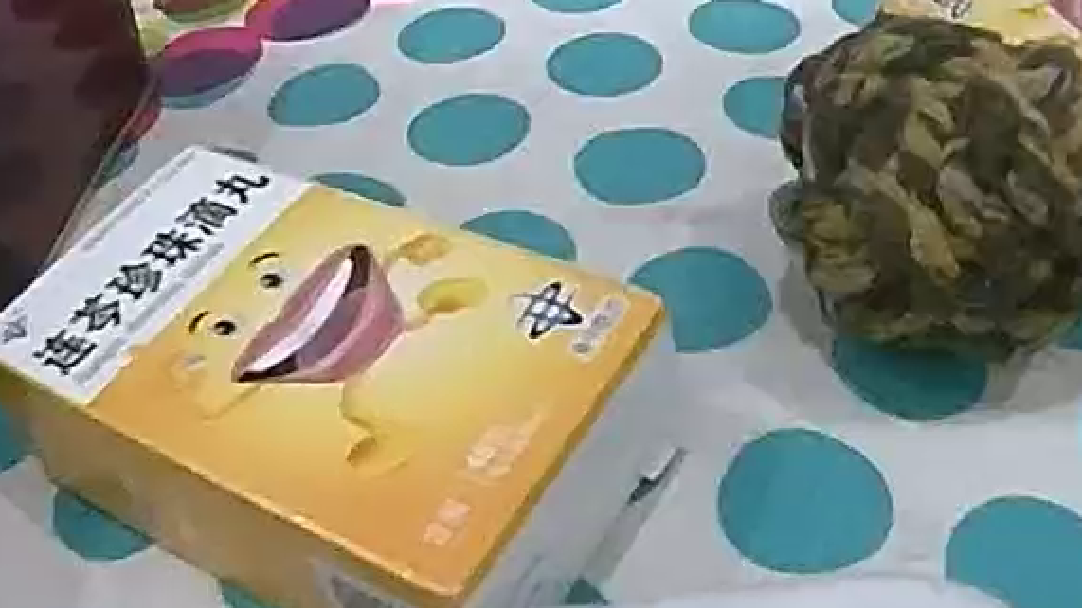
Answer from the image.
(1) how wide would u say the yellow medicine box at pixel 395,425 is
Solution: about 0.056 m
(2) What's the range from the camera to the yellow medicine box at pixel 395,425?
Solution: about 0.136 m
